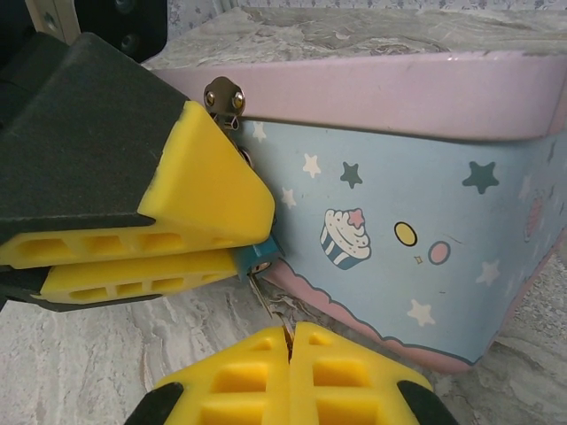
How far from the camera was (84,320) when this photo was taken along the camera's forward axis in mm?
217

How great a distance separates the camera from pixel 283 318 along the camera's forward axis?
18.9cm

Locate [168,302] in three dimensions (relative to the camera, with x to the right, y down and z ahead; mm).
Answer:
(-72, 56, 213)

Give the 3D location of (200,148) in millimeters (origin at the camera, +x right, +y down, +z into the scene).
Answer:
(-21, -16, 84)

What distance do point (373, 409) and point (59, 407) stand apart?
19.3 centimetres

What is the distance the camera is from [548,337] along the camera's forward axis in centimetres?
15.3

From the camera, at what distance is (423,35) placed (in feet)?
1.327

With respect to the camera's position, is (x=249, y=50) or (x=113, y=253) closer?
(x=113, y=253)

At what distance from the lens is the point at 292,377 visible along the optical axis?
0.066 meters

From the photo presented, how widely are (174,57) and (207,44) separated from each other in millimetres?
59

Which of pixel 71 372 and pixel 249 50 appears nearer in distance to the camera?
pixel 71 372

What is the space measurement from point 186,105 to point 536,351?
0.173m

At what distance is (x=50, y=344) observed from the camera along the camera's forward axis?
0.688ft

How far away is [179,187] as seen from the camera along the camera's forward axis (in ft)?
0.261

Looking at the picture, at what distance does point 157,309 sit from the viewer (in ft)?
0.693

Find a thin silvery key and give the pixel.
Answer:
(255, 288)

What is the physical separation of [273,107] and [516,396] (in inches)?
5.92

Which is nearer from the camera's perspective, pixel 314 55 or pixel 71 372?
pixel 71 372
